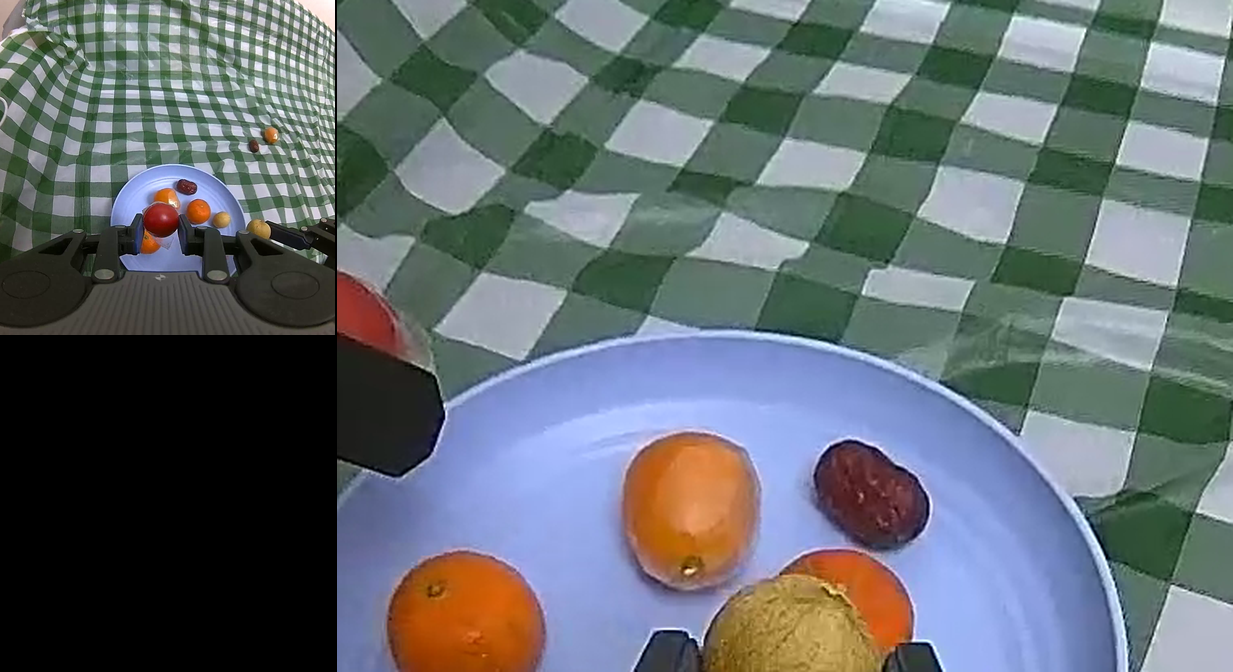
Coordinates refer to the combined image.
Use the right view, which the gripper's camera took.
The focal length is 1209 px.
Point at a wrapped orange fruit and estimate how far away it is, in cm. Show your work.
Location: (690, 508)
Edges: (690, 432), (690, 592)
Span in pixels = 592 - 432 = 160 px
Real span ≈ 4.0 cm
Depth = focal length · real span / span in pixels = 1209 · 4.0 / 160 = 30.2 cm
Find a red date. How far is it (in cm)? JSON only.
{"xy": [871, 494], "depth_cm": 30.9}
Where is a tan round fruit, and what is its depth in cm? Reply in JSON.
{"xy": [791, 669], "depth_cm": 12.8}
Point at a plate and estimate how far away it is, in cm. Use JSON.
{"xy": [1017, 499], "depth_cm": 30.4}
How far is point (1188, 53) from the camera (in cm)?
49.6
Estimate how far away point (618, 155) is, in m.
0.449
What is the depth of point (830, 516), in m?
0.316
